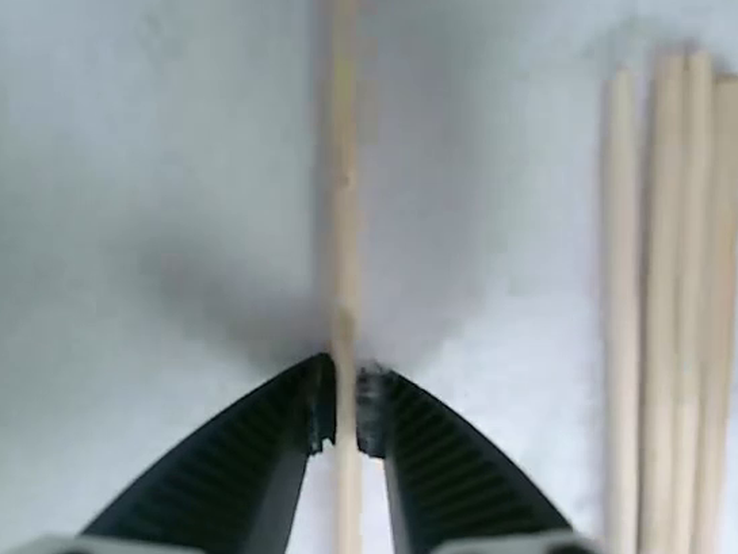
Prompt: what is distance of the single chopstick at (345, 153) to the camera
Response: around 4.9in

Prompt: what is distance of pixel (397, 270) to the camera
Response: around 5.2in

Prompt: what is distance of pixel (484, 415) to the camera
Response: around 5.5in

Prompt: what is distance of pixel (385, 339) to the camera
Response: around 5.3in

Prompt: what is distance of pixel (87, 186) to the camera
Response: around 4.8in

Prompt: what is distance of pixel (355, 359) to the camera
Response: around 5.4in

